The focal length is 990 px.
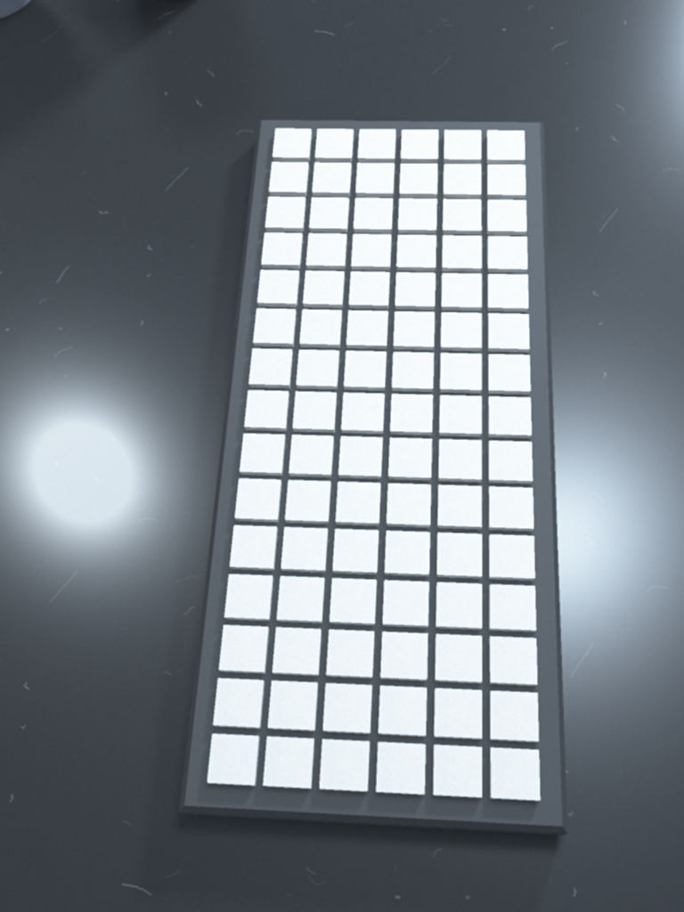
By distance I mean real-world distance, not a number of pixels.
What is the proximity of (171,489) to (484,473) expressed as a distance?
4.90 inches

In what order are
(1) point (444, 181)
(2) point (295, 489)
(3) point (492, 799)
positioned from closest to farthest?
(3) point (492, 799)
(2) point (295, 489)
(1) point (444, 181)

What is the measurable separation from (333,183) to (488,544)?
0.176 meters

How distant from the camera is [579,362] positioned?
412 millimetres

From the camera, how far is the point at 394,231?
42.6 cm

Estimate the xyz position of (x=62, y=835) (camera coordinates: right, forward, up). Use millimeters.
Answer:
(-97, 347, -132)

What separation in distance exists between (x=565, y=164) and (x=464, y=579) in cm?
20.8

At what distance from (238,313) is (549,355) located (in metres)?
0.129

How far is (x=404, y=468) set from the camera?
0.378 m

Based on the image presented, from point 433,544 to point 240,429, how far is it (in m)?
0.089

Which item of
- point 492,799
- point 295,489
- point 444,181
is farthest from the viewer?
point 444,181

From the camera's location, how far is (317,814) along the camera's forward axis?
0.333 metres

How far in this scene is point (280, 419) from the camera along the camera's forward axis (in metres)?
0.389

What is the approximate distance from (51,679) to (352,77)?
0.310m

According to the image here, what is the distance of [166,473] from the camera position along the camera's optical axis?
40.1 centimetres

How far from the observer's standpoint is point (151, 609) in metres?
0.378

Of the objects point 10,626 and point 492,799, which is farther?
point 10,626

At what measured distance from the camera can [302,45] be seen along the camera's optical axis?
0.491 metres

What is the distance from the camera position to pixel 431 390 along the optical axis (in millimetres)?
393

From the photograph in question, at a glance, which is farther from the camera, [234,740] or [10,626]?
[10,626]

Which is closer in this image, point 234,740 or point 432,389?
point 234,740

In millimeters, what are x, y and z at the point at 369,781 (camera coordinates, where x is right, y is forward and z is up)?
(9, 336, -110)

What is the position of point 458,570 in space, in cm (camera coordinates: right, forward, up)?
(4.2, 36.1, -4.2)
